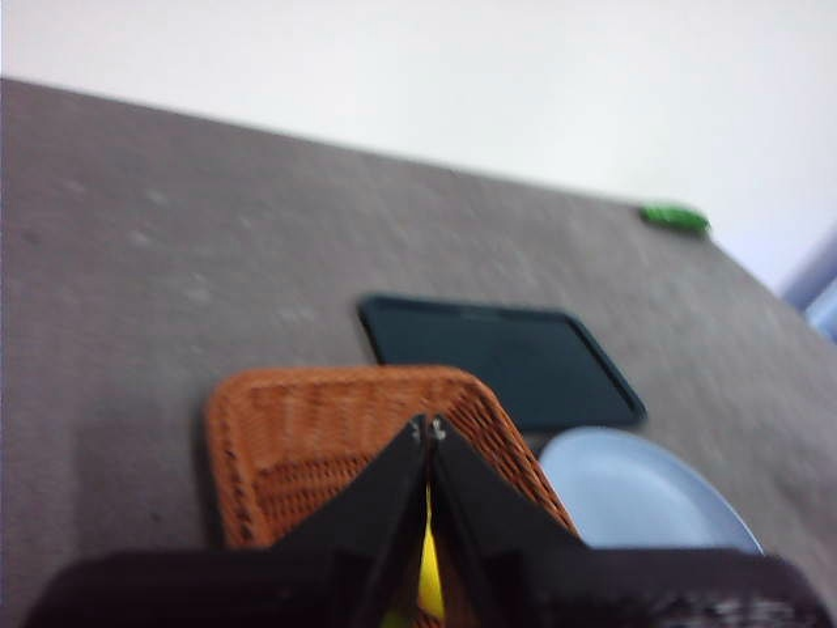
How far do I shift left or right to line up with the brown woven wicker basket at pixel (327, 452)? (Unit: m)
left by 0.07
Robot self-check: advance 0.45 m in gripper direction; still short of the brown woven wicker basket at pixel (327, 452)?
No
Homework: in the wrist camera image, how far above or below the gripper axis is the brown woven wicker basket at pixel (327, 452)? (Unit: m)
down by 0.15
